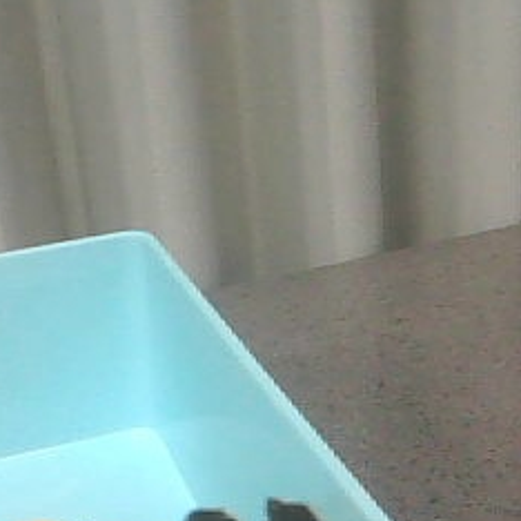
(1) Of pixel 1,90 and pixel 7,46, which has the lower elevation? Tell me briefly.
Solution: The one that's lower is pixel 1,90.
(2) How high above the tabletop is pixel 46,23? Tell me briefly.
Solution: Pixel 46,23 is 173 mm above the tabletop.
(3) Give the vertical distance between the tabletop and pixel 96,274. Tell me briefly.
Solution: Pixel 96,274 is 86 mm above the tabletop.
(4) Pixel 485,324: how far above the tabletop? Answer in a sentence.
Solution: Relative to the tabletop, the height of pixel 485,324 is 0 mm.
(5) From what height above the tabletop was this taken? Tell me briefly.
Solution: The lens's height over the tabletop is 253 mm.
